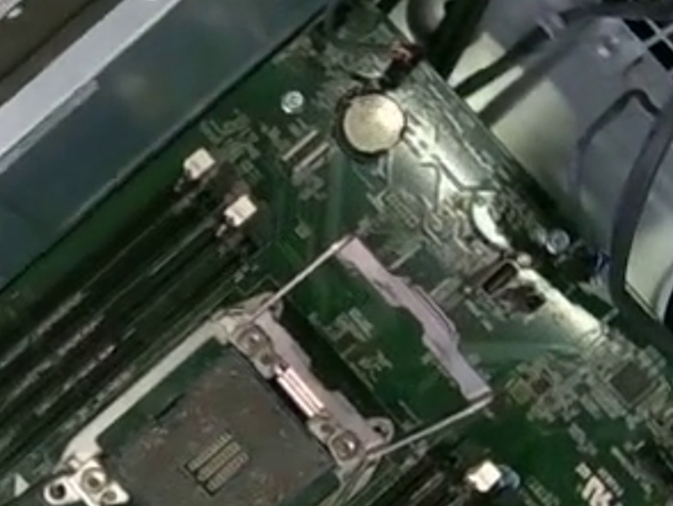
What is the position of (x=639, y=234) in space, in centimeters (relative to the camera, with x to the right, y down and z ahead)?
(10.6, -0.6, 34.4)

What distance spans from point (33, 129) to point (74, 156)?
0.266 ft

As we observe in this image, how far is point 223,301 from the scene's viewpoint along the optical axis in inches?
11.97

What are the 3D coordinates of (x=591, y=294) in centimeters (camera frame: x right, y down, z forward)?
(8.5, 1.5, 32.4)

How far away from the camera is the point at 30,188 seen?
0.748 feet

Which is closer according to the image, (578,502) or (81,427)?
(81,427)

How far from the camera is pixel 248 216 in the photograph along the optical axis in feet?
0.95

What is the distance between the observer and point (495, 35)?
1.135ft

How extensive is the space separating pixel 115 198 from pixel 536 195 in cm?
14.2

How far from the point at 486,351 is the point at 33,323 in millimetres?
153

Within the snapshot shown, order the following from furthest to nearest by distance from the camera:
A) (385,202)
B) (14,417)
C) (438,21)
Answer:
(438,21)
(385,202)
(14,417)

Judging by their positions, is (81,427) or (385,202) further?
(385,202)

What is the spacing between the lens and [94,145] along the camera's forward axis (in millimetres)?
242

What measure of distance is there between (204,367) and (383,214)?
8.0cm

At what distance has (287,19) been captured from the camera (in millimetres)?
289

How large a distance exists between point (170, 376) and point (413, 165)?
10.9 centimetres

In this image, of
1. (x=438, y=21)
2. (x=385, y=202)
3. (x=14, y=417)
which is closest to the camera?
(x=14, y=417)

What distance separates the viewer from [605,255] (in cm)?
31.7

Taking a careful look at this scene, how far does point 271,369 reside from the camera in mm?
302

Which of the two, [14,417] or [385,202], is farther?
[385,202]

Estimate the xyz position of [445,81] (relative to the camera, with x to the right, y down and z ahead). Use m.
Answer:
(0.036, -0.058, 0.324)

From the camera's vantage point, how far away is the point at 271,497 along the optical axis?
0.978 feet

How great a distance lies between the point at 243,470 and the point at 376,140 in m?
0.12
